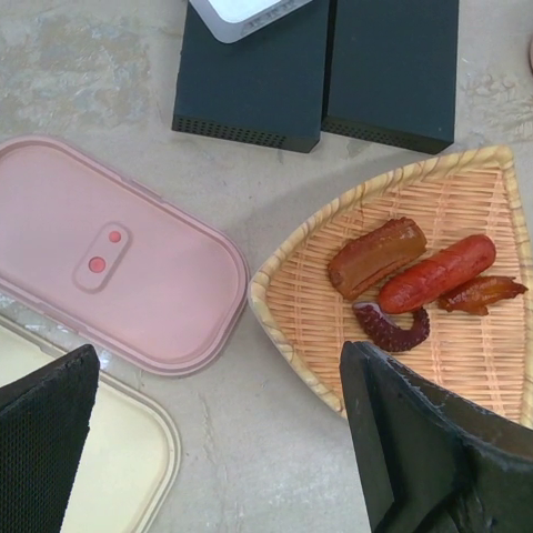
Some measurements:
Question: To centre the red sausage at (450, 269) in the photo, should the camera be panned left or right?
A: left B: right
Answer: B

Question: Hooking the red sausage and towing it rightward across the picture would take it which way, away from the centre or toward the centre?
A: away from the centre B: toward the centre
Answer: A

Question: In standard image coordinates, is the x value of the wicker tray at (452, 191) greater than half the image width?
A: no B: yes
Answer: B

